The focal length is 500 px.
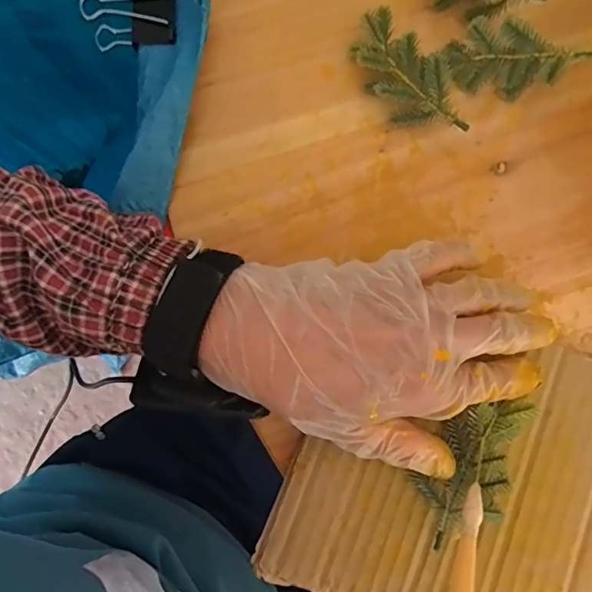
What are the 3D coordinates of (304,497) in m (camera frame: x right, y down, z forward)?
(0.004, 0.106, 0.257)

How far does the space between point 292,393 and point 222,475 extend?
0.277 metres

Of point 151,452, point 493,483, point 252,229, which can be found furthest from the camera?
point 151,452

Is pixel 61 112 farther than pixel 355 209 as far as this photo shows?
Yes

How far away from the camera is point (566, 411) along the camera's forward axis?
0.266 m

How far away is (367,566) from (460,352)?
121mm

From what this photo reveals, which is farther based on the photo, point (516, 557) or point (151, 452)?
point (151, 452)

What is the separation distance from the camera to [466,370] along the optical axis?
9.39 inches

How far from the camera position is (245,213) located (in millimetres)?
299

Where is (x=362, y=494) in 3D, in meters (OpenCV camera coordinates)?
(0.035, 0.105, 0.258)

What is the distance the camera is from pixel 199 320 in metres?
0.210

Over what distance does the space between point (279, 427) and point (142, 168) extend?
0.557ft

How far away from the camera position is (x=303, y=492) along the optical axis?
25.8 cm

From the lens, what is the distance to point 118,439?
1.517ft

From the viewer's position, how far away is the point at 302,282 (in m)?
0.230

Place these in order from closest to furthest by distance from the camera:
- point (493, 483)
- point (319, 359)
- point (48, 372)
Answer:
point (319, 359) → point (493, 483) → point (48, 372)

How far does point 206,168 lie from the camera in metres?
0.305

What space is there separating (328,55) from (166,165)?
12.8cm

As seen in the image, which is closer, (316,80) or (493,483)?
(493,483)

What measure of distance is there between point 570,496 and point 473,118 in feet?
0.734

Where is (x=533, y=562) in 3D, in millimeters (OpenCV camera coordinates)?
(122, 137, 251)

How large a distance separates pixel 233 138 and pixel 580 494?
0.279 metres

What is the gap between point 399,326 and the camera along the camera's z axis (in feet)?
0.727
